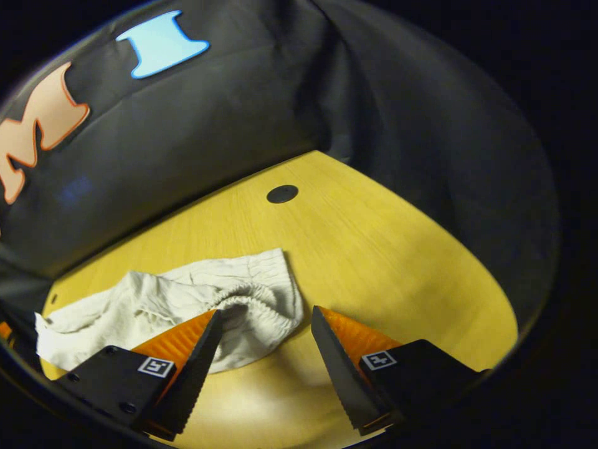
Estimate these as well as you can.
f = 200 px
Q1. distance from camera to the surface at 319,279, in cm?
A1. 21.2

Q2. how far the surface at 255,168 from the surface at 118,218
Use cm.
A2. 35.8

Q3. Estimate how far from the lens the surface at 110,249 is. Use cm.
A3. 35.7

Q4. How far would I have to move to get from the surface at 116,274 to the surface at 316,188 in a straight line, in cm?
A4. 45.8

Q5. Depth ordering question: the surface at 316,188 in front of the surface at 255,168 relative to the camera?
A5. yes

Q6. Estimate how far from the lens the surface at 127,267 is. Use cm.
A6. 28.9

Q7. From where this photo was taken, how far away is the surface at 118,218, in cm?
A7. 32.6

